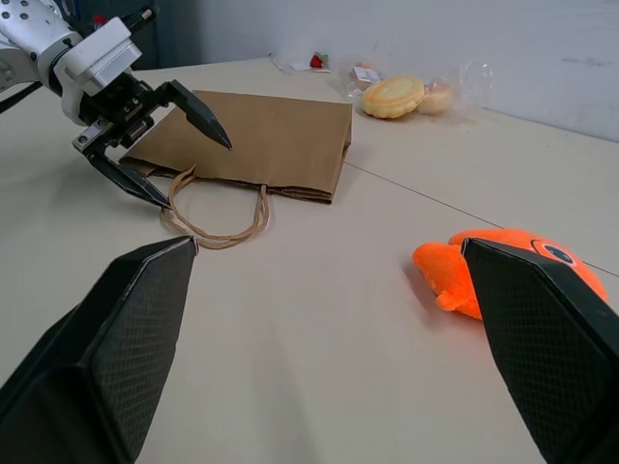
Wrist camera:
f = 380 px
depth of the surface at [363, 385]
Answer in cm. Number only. 20.3
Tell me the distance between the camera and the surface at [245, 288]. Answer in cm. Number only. 26.3
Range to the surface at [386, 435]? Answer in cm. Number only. 17.9
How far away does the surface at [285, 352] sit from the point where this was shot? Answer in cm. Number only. 22.0
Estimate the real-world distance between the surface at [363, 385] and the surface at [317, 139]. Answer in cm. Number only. 27.4
